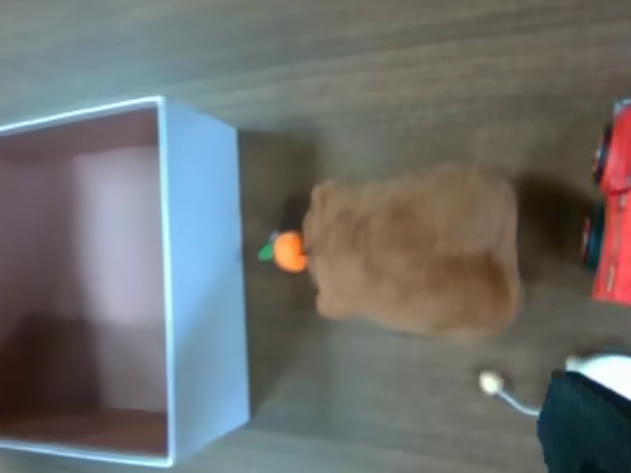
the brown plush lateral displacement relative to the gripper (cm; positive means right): +7
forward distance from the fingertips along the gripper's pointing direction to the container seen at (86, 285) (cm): 29
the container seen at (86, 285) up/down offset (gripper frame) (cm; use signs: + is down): +18
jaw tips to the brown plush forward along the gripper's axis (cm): 16
